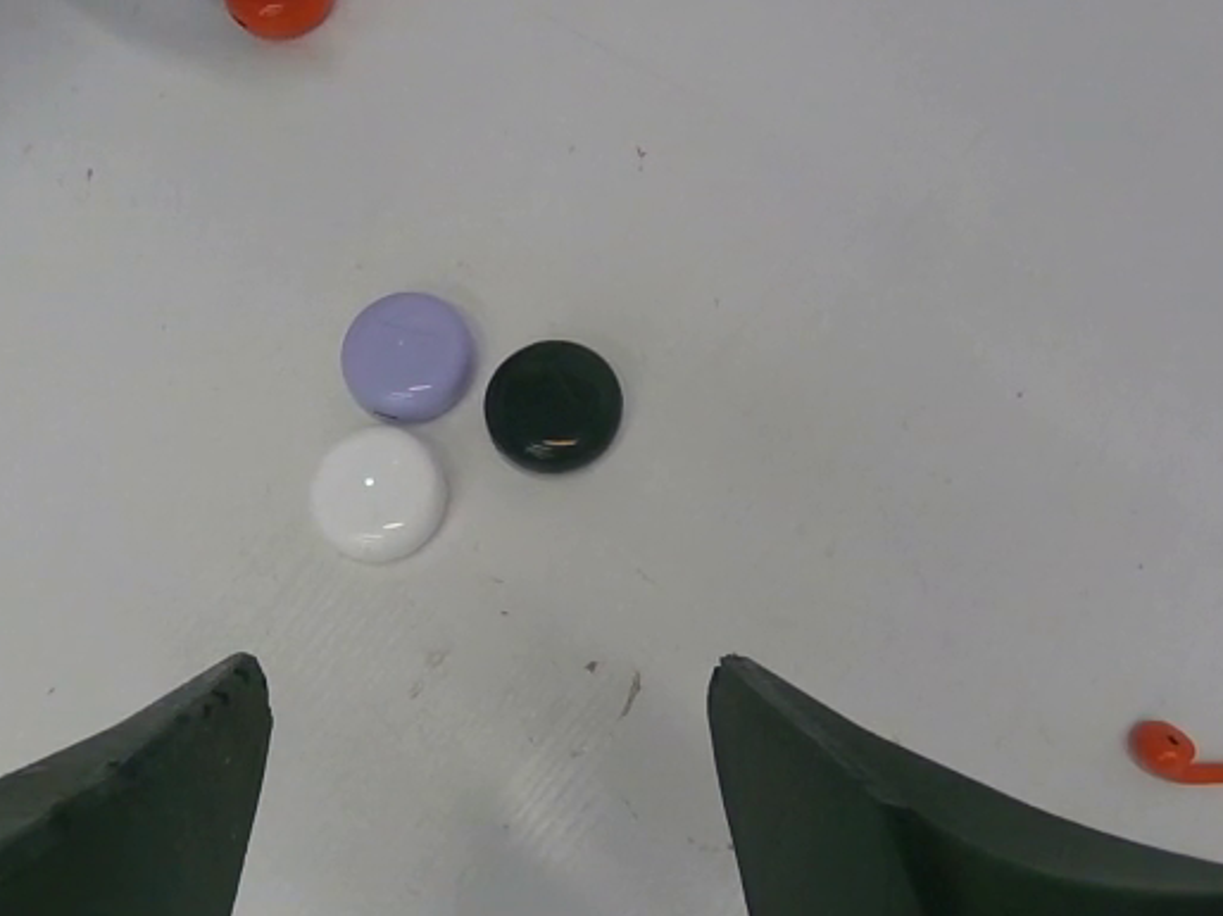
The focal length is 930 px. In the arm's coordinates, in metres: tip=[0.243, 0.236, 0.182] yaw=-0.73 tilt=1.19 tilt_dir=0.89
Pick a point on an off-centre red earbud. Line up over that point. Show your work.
Off-centre red earbud: pixel (1157, 743)
Spot straight below the gripper: (554, 768)
Gap right in the image ≈ 0.186 m
Gap up in the image ≈ 0.004 m
Image right, in the arm's axes = (cos(yaw), sin(yaw)) = (cos(-0.73), sin(-0.73)) = (0.745, -0.667)
Image up, in the arm's axes = (-sin(yaw), cos(yaw)) = (0.667, 0.745)
Move = gap right × image right + gap up × image up = 0.186 × (0.745, -0.667) + 0.004 × (0.667, 0.745) = (0.141, -0.121) m
New position = tip + move = (0.243, 0.236) + (0.141, -0.121) = (0.384, 0.115) m
Length of the move = √(0.141² + (-0.121)²) = 0.186 m
Lined up already (within 0.02 m)? 0.186 ≥ 0.02, so no
